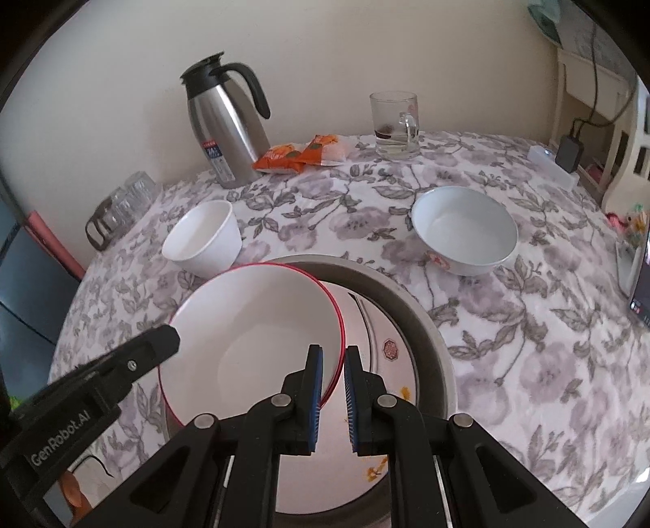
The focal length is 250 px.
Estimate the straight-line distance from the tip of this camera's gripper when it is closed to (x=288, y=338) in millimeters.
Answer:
47

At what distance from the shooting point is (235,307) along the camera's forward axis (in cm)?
16.6

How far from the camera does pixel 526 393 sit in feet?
0.52

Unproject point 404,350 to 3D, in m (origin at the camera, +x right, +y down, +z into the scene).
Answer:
(0.050, 0.043, 0.159)

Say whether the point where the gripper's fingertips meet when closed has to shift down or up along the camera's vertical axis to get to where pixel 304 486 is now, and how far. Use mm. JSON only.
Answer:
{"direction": "down", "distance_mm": 97}

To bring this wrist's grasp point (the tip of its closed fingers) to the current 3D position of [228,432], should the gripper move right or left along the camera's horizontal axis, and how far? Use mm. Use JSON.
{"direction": "left", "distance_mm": 34}

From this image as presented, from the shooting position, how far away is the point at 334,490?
0.389 ft

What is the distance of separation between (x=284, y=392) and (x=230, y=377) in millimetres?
89

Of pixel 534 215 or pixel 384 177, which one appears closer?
pixel 534 215

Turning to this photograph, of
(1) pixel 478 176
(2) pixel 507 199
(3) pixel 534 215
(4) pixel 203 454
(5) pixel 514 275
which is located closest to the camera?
(4) pixel 203 454

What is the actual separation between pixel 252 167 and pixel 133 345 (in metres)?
0.41

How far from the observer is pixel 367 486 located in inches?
4.47

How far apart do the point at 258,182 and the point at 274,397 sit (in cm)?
43.8

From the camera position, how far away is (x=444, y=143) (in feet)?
1.28

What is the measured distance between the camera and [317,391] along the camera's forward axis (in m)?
0.09

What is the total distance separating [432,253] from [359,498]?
200 mm

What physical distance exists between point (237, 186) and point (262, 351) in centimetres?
38.8

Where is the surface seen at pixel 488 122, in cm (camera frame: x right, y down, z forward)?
(36.6, -37.7, 39.5)

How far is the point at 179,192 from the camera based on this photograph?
525mm

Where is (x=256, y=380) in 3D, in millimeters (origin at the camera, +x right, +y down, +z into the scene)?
(-50, 64, 158)

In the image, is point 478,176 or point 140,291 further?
point 140,291

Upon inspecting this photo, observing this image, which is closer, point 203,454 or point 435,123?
point 203,454

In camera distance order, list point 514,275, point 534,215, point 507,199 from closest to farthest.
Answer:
point 514,275, point 534,215, point 507,199

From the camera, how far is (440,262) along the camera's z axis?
8.28 inches

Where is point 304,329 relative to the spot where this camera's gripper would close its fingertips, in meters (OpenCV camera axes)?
(-0.017, -0.009, 0.028)

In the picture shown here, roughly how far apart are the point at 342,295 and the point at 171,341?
4.93 inches

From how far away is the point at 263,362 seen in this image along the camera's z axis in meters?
0.16
